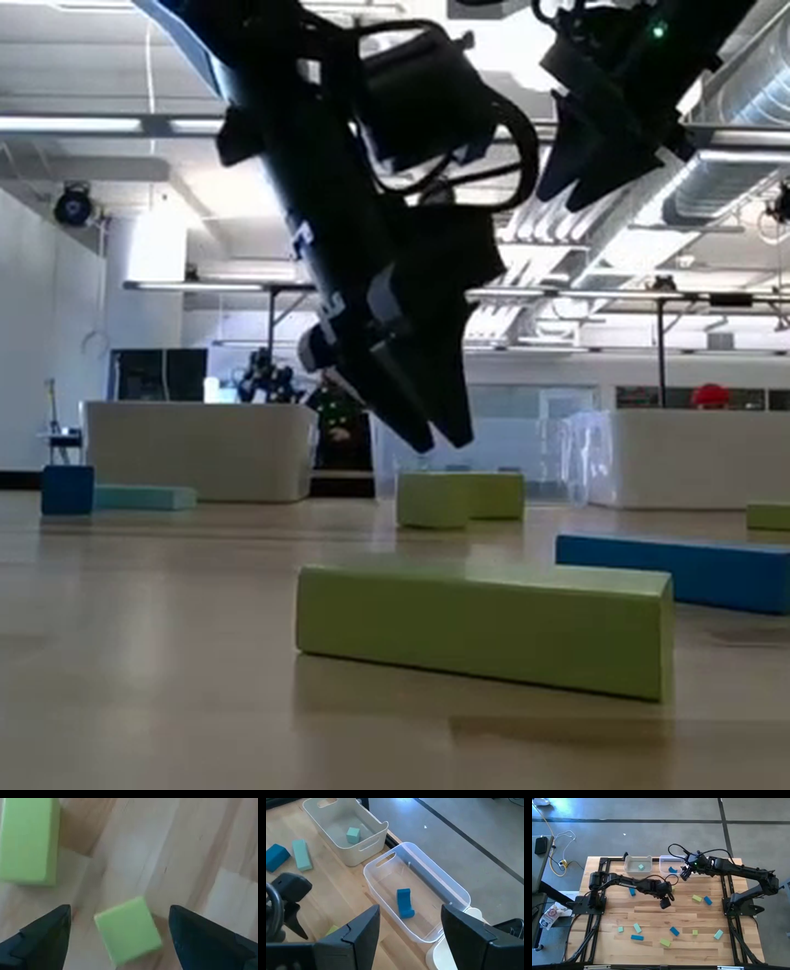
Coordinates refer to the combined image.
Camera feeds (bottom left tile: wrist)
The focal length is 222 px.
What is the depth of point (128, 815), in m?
0.153
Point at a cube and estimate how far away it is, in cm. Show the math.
Pixel: (127, 930)
Edges: (117, 905), (139, 956)
Size in pixels = √((139 - 117)² + (956 - 905)²) = 56 px
Real size ≈ 3.0 cm
Distance = focal length · real size / size in pixels = 222 · 3.0 / 56 = 11.9 cm
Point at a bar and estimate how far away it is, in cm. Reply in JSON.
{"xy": [26, 831], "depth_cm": 12.5}
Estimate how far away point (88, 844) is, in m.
0.151
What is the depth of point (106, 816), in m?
0.153
